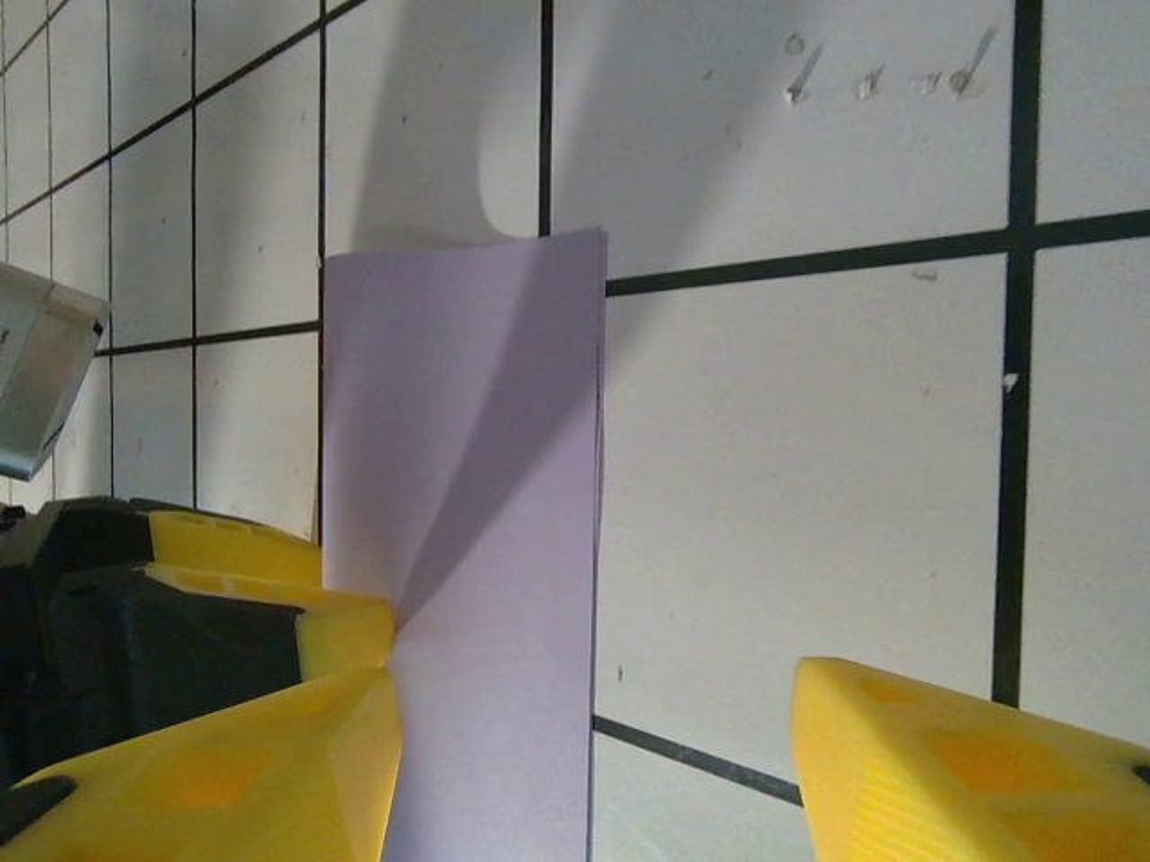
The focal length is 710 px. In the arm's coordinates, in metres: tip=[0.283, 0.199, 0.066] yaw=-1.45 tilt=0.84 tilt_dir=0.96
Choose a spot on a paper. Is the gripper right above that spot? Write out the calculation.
Paper: at (460, 351)
Going straight down, the gripper lands at: (776, 626)
Offset right in the image: about -0.086 m
Offset up in the image: about 0.065 m
Image right, in the arm's axes = (cos(yaw), sin(yaw)) = (cos(-1.45), sin(-1.45)) = (0.121, -0.993)
Image up, in the arm's axes = (-sin(yaw), cos(yaw)) = (0.993, 0.121)
Move = offset right * image right + offset up * image up = -0.086 * (0.121, -0.993) + 0.065 * (0.993, 0.121) = (0.054, 0.093) m
Goal = tip + move = (0.283, 0.199) + (0.054, 0.093) = (0.337, 0.292) m
Distance to move = sqrt(0.054^2 + 0.093^2) = 0.108 m
Lined up (within 0.02 m)? 0.108 >= 0.02, so no
